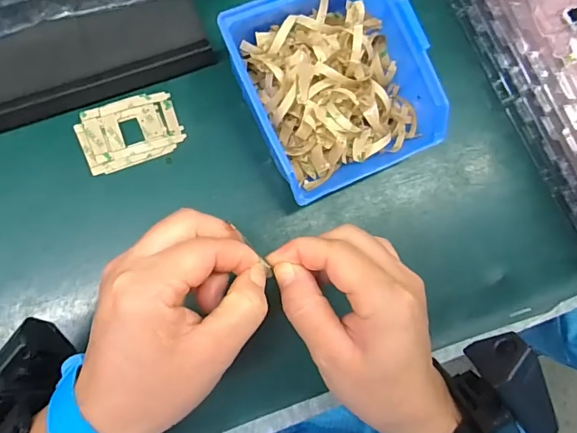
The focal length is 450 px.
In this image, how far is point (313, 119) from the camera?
0.314 meters

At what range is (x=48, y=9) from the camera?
32.1 cm

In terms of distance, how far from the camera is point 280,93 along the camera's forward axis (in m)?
0.315

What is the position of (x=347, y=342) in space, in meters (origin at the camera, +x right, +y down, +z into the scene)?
(0.029, 0.062, 0.218)

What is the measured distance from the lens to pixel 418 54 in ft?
1.029

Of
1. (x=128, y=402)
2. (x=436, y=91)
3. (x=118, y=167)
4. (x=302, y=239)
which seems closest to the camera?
(x=128, y=402)

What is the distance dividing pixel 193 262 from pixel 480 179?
26.8cm

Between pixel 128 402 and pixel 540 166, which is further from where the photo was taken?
pixel 540 166

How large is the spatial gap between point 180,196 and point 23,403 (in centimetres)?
16.9

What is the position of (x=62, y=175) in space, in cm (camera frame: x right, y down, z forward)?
(-16.4, -2.9, 33.9)

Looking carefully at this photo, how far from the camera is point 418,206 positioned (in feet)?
1.199

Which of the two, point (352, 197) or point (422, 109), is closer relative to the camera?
point (422, 109)

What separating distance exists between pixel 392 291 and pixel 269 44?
202 millimetres

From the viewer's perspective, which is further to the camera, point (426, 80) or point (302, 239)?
point (426, 80)

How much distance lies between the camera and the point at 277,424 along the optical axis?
0.331m

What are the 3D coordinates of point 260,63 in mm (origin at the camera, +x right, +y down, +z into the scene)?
(-19, -107, 322)

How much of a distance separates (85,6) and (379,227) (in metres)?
0.264

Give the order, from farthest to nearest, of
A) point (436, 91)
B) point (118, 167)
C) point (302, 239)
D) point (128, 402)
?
point (118, 167) → point (436, 91) → point (302, 239) → point (128, 402)

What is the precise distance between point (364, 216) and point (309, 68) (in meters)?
0.121

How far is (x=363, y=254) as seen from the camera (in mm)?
231

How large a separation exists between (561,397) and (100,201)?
4.173 feet

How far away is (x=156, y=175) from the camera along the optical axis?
34.7 cm

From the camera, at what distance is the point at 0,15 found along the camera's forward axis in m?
0.313
